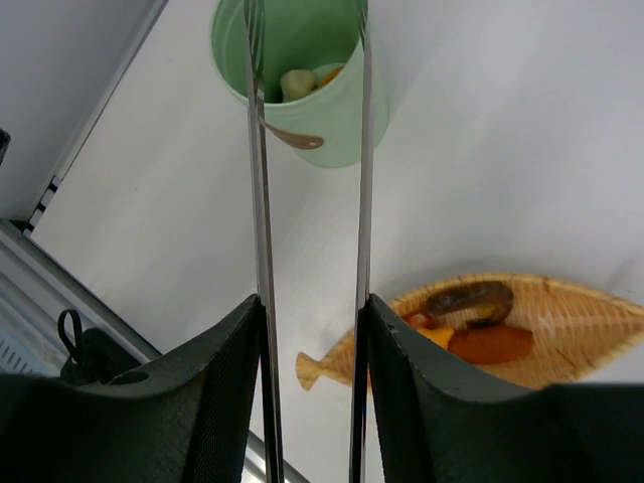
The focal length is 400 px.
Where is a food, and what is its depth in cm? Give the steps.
Location: (495, 344)
Edge pixels: (488, 326), (493, 363)
Size in the image = √((493 - 488)² + (363 - 326)²) = 37 px
Physical size ≈ 3.2 cm
Distance from the camera = focal length · physical size / size in the image = 400 · 3.2 / 37 = 34.6 cm
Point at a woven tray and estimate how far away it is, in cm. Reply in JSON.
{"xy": [585, 327], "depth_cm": 31.3}
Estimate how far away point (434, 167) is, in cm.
36.6
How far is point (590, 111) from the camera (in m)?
0.338
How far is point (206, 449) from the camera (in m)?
0.070
